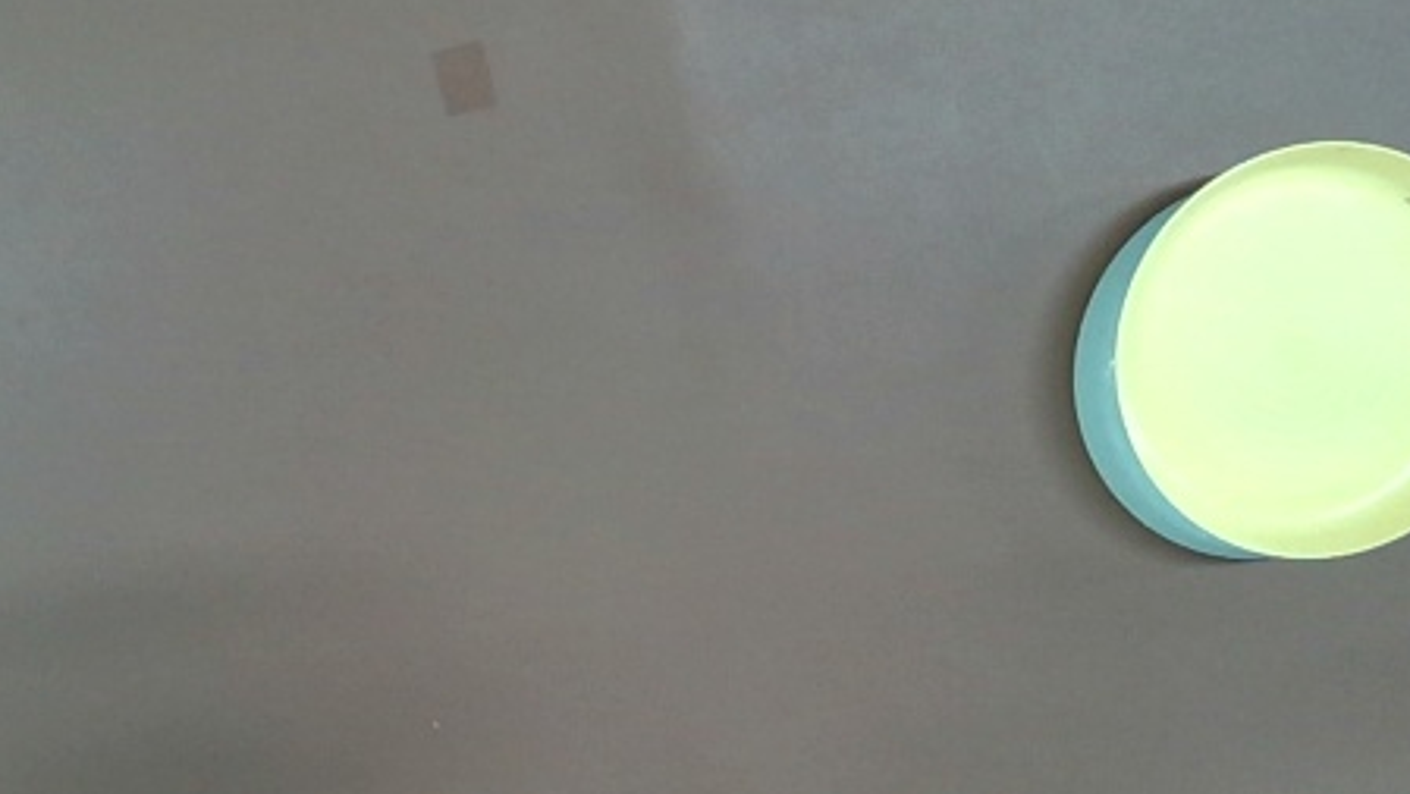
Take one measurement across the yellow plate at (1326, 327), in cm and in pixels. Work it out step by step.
True span ≈ 18.6 cm
Opposite edges: (1322, 145), (1322, 557)
Span in pixels = 557 - 145 = 412 px
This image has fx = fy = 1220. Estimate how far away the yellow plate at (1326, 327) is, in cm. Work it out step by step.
Distance from the camera = focal length × true span / span in pixels = 1220 × 18.6 / 412 = 55.1 cm
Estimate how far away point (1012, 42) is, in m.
0.552
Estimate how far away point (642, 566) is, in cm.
58.1
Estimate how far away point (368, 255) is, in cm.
56.3
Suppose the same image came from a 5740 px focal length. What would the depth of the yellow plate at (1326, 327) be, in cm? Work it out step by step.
Distance from the camera = focal length × true span / span in pixels = 5740 × 18.6 / 412 = 259.1 cm
